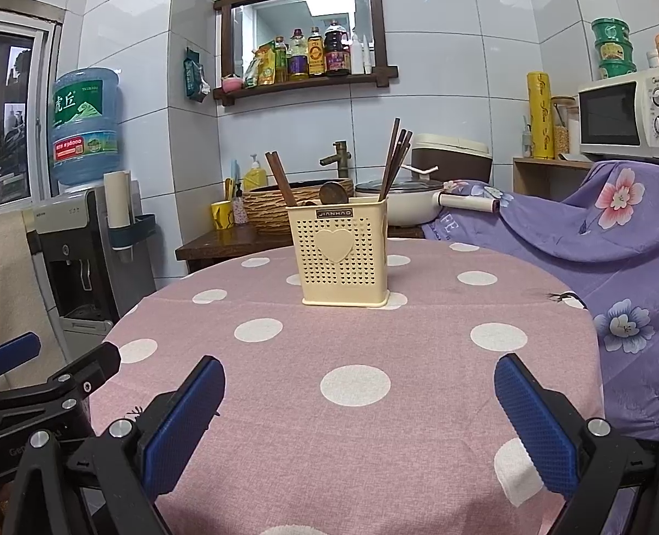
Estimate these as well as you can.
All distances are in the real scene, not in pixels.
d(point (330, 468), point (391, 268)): 0.465 metres
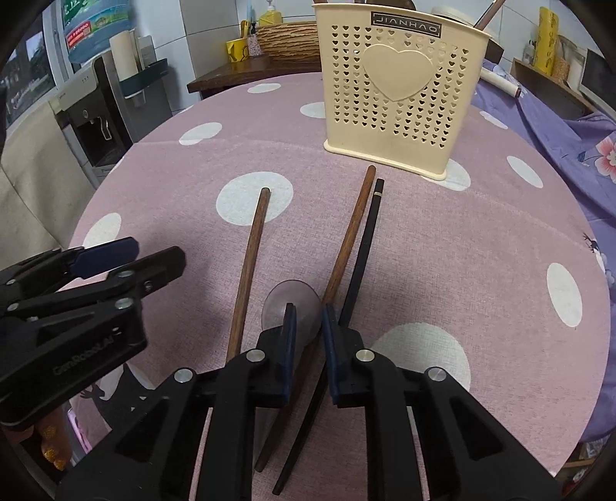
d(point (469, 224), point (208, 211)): 0.227 metres
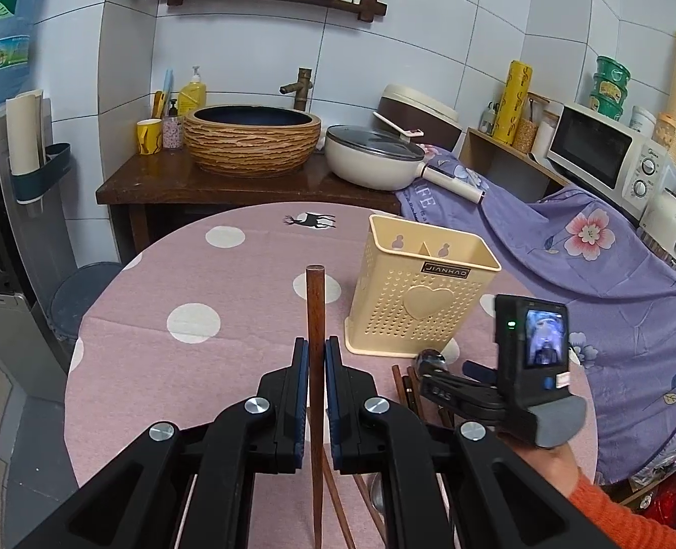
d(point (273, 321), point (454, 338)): 0.257 metres
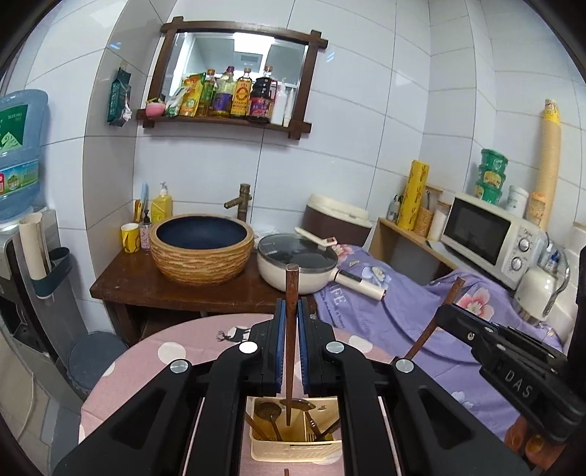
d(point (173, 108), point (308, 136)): 0.604 metres
